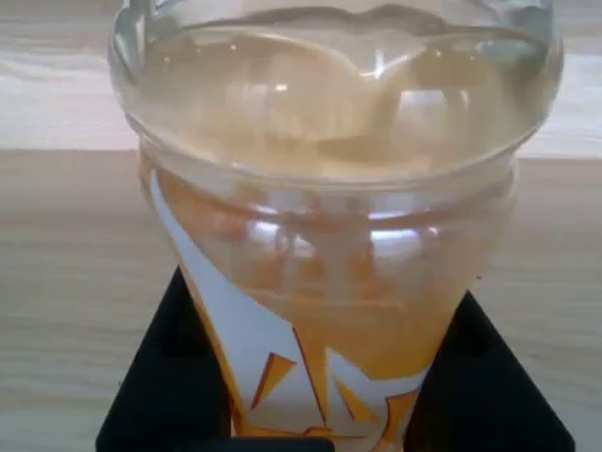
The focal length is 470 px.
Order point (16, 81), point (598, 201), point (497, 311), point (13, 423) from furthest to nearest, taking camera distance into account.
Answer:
point (16, 81) > point (598, 201) > point (497, 311) > point (13, 423)

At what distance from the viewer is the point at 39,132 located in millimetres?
435

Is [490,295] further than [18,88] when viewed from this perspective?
No

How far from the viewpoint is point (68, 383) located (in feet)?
0.717

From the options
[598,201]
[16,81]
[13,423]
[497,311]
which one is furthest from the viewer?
[16,81]

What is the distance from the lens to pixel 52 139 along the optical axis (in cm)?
43.7

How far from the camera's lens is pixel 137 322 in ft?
0.828

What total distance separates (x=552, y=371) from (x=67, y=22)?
417 mm

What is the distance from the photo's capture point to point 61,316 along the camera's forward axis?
0.839 ft

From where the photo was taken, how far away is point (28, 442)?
19.4 cm

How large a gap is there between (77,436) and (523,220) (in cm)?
30.0

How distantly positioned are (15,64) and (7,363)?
11.52 inches

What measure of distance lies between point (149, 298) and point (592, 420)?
22.3 cm

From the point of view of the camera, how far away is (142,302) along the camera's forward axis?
0.265 meters

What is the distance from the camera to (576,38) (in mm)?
353

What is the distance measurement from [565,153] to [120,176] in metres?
0.369

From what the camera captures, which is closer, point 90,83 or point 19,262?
point 19,262

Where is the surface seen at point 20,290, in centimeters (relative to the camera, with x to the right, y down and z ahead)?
(-16.7, 3.9, 27.3)

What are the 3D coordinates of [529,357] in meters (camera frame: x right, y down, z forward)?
(0.110, 0.064, 0.237)

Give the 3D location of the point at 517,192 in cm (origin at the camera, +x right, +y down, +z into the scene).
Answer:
(16.2, -2.5, 36.8)

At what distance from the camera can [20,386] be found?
0.217m

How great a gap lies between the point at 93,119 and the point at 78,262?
18.2cm

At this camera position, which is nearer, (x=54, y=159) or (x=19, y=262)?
(x=19, y=262)
